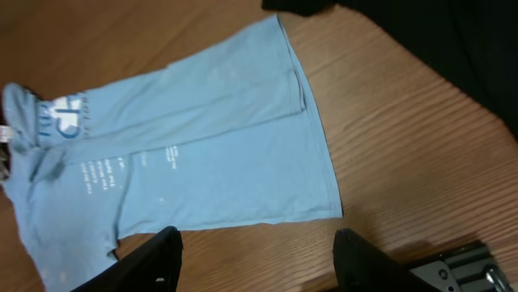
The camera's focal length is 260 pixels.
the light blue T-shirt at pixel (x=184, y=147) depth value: 45 centimeters
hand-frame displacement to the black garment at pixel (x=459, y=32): 26 centimeters right, 6 centimeters up, 29 centimeters forward
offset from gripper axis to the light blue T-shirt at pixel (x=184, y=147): 13 centimeters left, 12 centimeters down
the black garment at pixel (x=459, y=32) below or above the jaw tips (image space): above
